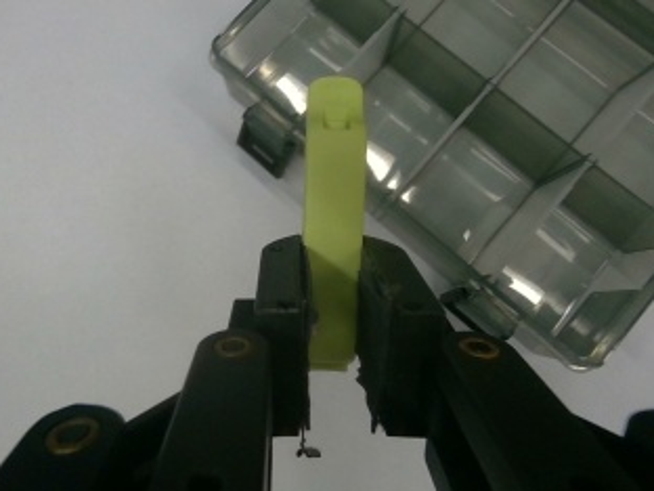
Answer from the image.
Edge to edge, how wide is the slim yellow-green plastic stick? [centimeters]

~1.0 cm

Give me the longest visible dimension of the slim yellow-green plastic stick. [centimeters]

~5.6 cm

